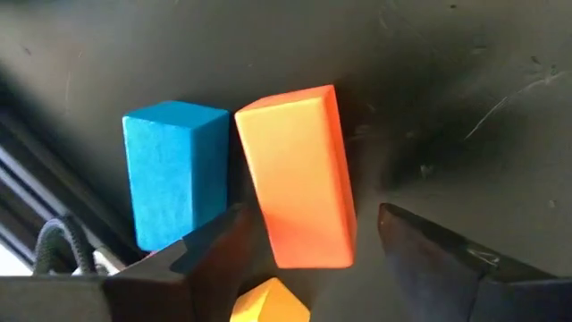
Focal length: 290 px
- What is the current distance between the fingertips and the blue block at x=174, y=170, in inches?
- Approx. 2.1 in.
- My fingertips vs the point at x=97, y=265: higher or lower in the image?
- Higher.
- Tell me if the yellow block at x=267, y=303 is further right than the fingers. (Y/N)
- N.
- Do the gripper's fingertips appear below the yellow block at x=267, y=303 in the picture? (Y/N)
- N.
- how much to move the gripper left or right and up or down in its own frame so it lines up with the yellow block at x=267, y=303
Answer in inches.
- Left: 0.8 in, down: 2.0 in.
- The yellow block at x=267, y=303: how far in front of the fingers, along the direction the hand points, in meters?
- Approx. 0.007 m.
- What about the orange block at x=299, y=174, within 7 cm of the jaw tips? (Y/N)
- Y.
